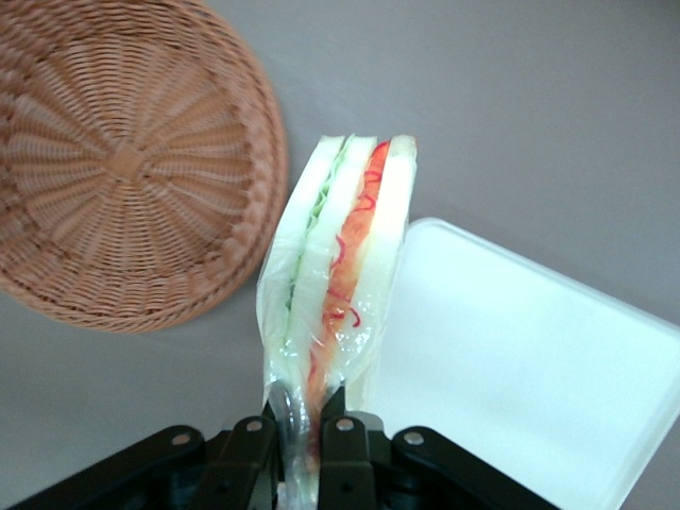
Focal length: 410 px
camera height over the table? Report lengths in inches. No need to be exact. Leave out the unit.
16
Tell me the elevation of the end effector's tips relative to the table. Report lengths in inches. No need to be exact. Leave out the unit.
10
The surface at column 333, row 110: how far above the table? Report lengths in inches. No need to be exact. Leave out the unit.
0
